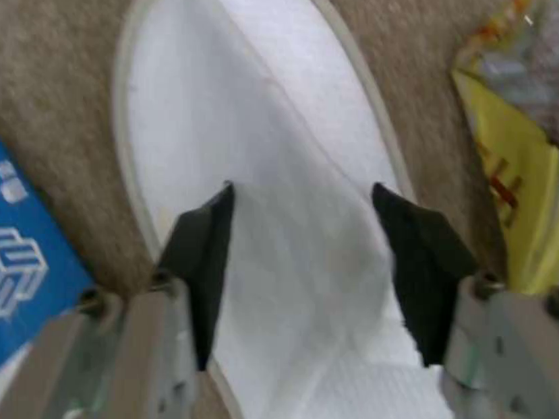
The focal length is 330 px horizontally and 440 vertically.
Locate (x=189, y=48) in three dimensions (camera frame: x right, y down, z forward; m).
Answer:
(-0.040, -0.053, 0.144)

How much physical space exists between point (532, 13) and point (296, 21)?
0.306ft

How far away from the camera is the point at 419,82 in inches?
5.74

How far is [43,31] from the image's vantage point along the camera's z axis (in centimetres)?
14.7

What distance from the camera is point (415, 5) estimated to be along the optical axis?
139 mm

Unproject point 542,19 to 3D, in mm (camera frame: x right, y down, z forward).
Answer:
(99, -54, 123)

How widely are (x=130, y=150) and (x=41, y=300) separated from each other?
0.197 ft

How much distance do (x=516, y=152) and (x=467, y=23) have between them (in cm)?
4.6

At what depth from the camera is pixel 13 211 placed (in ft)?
0.46

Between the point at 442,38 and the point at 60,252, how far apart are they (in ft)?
0.60

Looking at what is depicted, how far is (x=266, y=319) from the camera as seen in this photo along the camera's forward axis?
0.14 meters

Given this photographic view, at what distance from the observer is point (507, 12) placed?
133 mm

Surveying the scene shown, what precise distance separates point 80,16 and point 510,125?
19.0 cm

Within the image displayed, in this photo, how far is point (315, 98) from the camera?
0.487ft

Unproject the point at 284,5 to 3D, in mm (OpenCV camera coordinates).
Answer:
(2, -70, 149)

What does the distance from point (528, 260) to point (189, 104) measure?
5.83 inches

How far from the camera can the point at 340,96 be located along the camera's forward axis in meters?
0.15

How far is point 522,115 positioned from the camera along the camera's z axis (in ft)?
0.42
